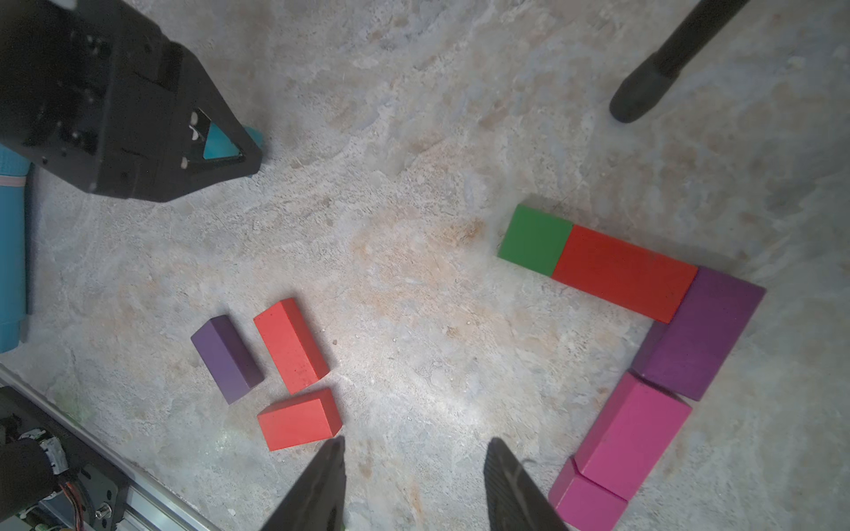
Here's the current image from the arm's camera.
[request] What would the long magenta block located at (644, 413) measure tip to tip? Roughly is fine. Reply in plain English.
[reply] It measures roughly 6 centimetres.
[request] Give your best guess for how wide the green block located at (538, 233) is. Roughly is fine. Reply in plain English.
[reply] 3 centimetres, roughly.
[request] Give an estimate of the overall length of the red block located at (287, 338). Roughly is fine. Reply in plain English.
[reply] Around 6 centimetres, longest side.
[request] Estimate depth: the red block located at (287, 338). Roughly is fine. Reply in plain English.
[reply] Estimated at 22 centimetres.
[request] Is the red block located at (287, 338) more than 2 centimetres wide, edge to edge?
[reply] Yes
